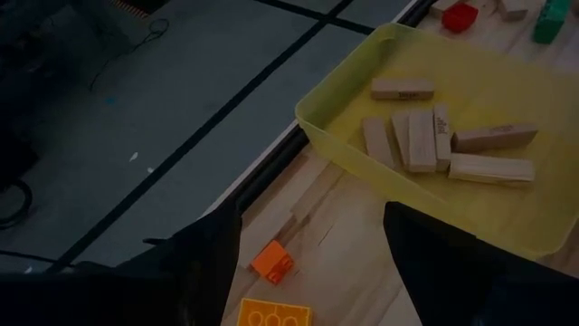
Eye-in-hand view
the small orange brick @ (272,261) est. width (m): 0.03
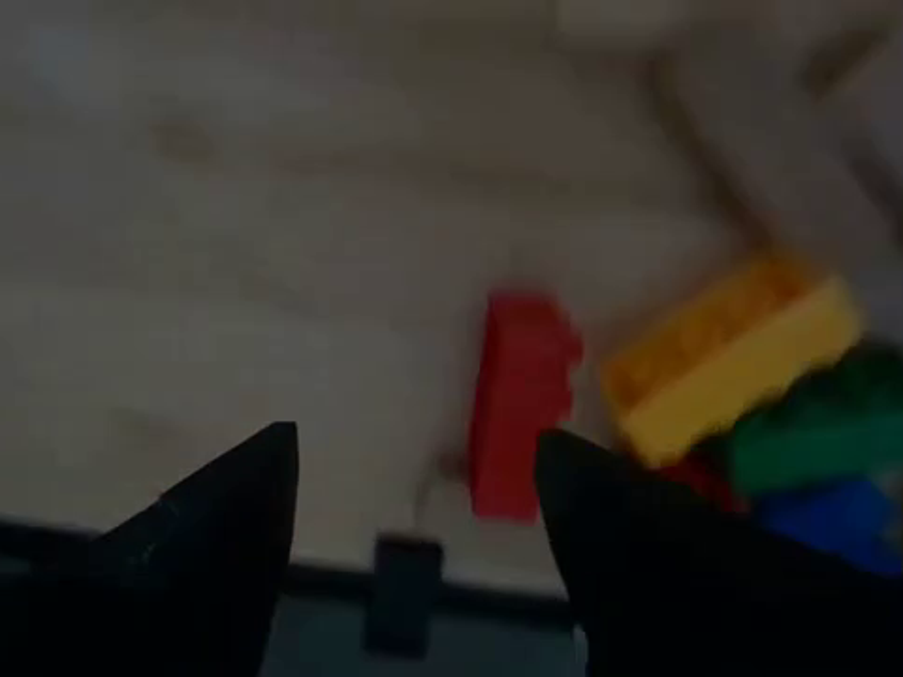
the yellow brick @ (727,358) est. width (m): 0.04
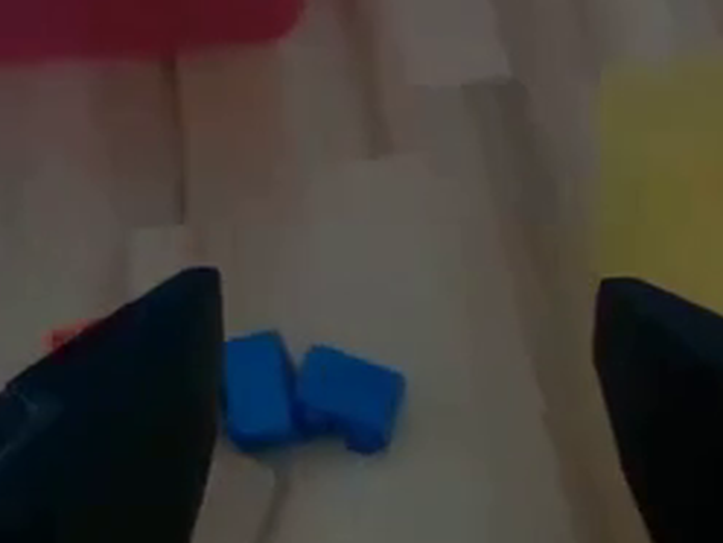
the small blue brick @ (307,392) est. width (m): 0.03
